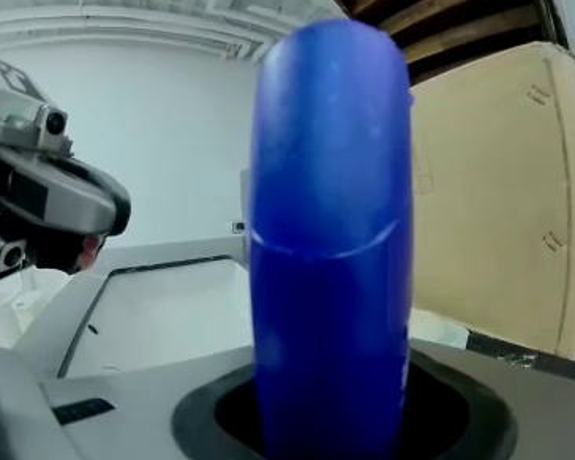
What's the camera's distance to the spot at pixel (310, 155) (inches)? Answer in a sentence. The camera is 2.0 inches from the spot at pixel (310, 155).
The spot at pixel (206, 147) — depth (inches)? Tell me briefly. Roughly 97.2 inches from the viewpoint.
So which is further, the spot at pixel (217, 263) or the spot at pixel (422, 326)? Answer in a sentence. The spot at pixel (217, 263) is further away.
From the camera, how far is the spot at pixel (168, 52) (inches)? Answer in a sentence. It's about 82.7 inches away.
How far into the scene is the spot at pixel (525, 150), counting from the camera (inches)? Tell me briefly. Estimated at 4.9 inches.
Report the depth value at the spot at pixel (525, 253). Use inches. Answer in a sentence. I'd estimate 5.6 inches.
